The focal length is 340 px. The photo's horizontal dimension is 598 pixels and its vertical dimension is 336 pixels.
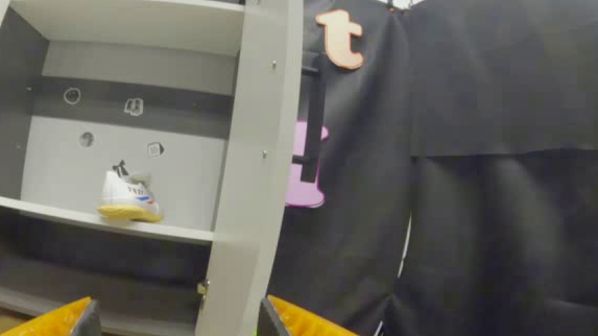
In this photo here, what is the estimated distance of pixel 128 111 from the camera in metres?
0.728

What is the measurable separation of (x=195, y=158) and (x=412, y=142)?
894mm

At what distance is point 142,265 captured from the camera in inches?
28.57

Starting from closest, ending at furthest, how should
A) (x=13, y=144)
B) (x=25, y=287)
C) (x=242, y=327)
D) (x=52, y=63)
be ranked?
(x=242, y=327) < (x=25, y=287) < (x=13, y=144) < (x=52, y=63)

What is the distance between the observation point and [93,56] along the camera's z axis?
0.695 m

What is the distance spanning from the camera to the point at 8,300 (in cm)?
38.2

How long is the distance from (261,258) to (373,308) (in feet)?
3.839

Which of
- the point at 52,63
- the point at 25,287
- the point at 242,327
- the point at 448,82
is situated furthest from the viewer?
the point at 448,82

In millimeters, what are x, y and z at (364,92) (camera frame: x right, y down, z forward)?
(270, -321, 1252)

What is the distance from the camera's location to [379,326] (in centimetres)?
125.8

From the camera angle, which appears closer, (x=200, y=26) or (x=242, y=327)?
(x=242, y=327)

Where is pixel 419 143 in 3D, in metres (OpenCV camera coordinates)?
(0.488, -0.107, 1.268)

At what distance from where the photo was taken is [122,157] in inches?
28.44

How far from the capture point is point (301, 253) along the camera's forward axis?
3.799ft

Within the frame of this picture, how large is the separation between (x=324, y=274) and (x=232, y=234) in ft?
2.904

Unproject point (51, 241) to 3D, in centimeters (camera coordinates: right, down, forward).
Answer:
(-60.2, 21.7, 64.4)

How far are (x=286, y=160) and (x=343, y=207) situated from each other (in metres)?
0.950

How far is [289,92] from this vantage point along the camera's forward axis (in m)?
0.295

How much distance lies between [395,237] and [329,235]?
0.289 metres

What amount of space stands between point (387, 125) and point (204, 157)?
30.72 inches

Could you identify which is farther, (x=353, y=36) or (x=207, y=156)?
(x=353, y=36)

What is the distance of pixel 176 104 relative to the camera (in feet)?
2.517

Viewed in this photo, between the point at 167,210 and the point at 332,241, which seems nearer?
the point at 167,210
